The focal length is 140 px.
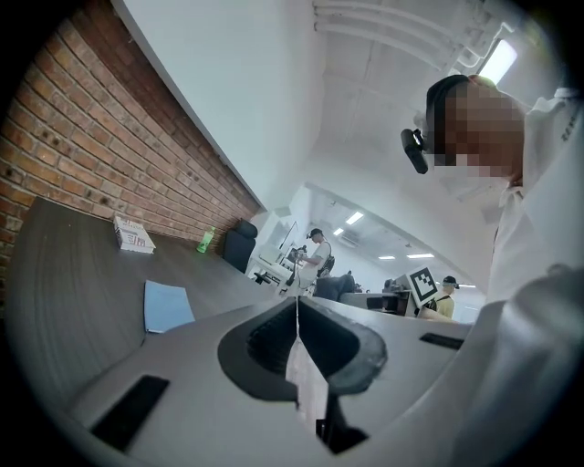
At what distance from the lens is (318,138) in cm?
217.0

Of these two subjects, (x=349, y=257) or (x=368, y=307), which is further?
(x=349, y=257)

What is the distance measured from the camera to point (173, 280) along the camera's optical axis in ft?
1.448

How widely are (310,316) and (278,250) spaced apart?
2015 millimetres

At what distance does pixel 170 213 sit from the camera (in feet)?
2.348

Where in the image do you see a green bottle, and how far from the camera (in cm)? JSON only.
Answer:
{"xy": [206, 239], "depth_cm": 91.8}

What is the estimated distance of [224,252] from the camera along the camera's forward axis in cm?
129.4

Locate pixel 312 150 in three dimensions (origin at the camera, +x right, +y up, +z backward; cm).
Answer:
(30.5, 133.4, -213.4)

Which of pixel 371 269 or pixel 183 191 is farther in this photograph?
pixel 371 269

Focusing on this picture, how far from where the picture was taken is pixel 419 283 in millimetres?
185

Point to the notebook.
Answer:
(165, 305)

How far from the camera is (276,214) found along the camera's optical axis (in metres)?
2.015

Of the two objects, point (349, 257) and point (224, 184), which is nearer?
point (224, 184)

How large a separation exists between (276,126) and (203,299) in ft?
4.423

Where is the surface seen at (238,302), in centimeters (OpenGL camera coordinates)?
(-27.5, -35.8, -60.8)

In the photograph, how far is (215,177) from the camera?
946 mm

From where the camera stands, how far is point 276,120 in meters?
0.999

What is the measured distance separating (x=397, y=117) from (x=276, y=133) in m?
1.609

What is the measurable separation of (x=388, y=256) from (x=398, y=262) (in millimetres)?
484
